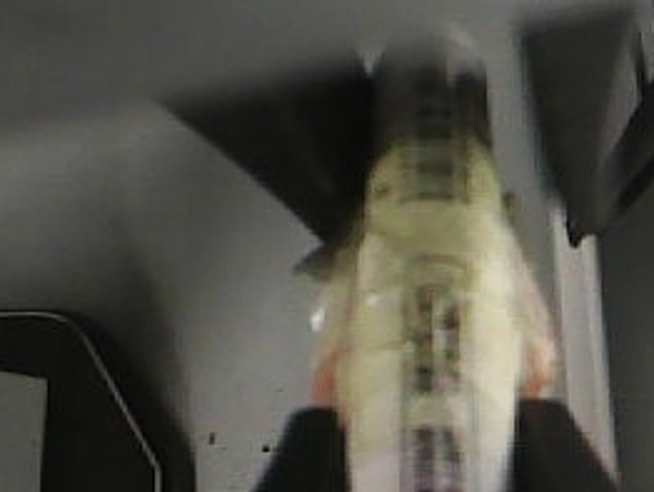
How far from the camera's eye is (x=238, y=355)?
3.567 ft

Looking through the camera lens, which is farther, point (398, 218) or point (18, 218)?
point (18, 218)

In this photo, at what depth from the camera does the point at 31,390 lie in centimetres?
86.5

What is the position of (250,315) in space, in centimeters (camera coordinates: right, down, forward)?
(-6.7, 6.1, 110.0)

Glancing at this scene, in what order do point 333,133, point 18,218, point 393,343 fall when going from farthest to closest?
point 18,218 → point 333,133 → point 393,343

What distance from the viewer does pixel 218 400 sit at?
1.070 m

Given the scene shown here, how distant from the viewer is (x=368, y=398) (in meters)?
0.105

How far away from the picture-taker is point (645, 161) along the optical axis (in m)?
0.563

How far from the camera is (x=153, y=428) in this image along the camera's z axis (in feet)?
3.301

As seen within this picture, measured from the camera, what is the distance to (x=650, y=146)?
0.547 meters

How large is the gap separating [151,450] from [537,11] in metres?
0.924

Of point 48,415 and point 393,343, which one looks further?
point 48,415

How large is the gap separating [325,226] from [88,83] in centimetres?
5.6

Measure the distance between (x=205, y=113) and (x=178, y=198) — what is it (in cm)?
103.5

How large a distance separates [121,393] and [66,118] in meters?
0.900

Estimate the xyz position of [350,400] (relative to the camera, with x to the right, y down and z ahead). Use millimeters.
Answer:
(2, 14, 109)

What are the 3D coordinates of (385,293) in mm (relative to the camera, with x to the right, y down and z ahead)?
(5, 4, 112)

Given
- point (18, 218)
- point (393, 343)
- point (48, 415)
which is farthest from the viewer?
point (18, 218)

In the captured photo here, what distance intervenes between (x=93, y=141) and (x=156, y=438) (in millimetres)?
306

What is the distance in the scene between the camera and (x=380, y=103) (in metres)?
0.136

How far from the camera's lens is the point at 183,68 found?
0.270 ft
